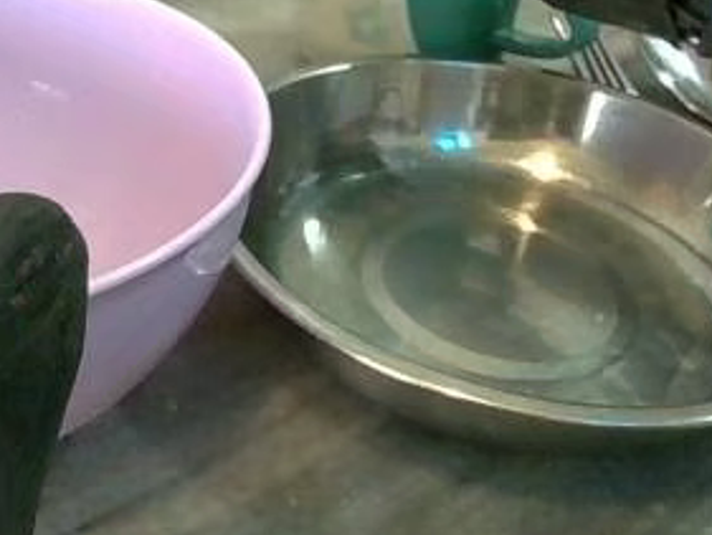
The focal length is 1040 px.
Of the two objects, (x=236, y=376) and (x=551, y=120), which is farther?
(x=551, y=120)

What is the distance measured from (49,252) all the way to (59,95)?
0.15m

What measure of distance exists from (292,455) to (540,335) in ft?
0.25

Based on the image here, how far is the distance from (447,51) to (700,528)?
0.565 ft

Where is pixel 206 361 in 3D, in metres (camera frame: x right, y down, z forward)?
(-0.033, 0.021, 0.231)

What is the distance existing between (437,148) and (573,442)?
0.389ft

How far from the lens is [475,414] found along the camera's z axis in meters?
0.20

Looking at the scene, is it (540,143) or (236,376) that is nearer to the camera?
(236,376)

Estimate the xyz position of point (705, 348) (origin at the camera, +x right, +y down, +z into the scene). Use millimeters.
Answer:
(87, 20, 259)

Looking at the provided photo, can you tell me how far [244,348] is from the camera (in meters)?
0.24

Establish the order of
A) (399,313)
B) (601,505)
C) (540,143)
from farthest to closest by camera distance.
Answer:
1. (540,143)
2. (399,313)
3. (601,505)

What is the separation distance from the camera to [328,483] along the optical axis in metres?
0.21

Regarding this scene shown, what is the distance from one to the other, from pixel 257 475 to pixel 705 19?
0.544 feet

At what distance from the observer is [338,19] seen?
336 millimetres

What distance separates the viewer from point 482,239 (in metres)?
0.28

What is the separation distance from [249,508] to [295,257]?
0.224ft

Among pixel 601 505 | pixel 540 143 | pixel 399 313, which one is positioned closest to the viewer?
pixel 601 505

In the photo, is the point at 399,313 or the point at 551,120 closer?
the point at 399,313

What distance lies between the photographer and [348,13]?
33.2 cm

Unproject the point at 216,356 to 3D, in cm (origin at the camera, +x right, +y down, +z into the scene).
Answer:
(-3.1, 2.0, 23.2)

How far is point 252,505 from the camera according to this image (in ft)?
0.67

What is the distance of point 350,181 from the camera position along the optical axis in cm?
28.2

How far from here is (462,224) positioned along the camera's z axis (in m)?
0.28
